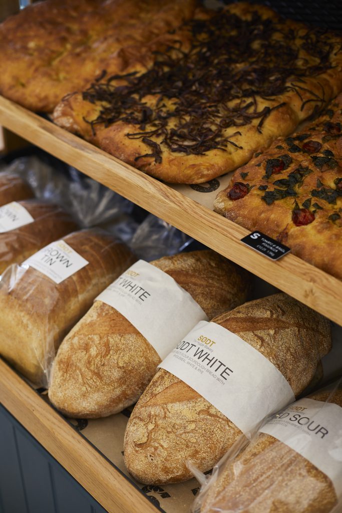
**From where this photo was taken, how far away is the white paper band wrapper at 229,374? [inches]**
About 38 in.

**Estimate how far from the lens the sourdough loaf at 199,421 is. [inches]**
About 37 in.

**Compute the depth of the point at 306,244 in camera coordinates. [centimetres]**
About 90 cm.

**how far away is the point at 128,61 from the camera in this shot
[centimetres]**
About 128 cm.

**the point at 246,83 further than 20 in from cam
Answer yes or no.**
Yes.

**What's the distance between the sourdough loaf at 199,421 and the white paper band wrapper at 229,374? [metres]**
About 0.07 m.

